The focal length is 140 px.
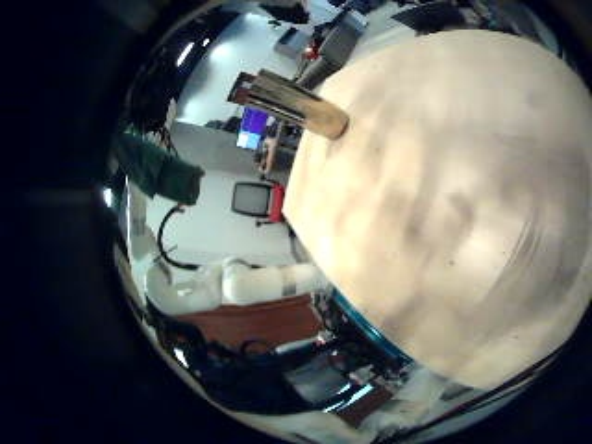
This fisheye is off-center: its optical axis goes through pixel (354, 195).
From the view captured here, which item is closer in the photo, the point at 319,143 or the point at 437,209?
the point at 437,209

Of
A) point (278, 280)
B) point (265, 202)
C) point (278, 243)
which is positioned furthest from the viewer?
point (278, 243)

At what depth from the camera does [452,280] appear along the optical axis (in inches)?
6.21

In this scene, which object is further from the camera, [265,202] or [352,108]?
[265,202]

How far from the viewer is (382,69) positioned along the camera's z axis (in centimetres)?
32.5

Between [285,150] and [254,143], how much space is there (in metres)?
0.751

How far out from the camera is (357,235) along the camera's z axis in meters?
0.300

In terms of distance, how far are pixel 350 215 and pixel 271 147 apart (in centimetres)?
131.7

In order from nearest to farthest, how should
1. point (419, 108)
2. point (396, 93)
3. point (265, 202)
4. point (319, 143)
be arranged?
point (419, 108), point (396, 93), point (319, 143), point (265, 202)

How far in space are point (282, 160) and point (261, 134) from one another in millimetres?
739

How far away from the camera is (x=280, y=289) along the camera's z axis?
30.7 centimetres

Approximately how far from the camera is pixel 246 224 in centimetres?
166.3

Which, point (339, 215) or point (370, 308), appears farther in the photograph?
point (339, 215)

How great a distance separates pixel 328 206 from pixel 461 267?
0.341 metres

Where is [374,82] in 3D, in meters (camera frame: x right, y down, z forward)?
(0.057, -0.336, 0.338)

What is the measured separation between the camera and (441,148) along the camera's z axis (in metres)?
0.201

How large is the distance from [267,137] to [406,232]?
181.8cm

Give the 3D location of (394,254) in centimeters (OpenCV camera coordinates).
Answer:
(7.1, 10.6, 23.3)

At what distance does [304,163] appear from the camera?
0.566 metres

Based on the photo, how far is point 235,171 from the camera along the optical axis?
1.825m

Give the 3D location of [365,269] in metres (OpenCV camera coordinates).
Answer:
(0.021, 0.155, 0.271)

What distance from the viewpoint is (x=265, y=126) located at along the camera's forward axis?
159.4 centimetres

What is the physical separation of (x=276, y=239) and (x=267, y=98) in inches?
86.07
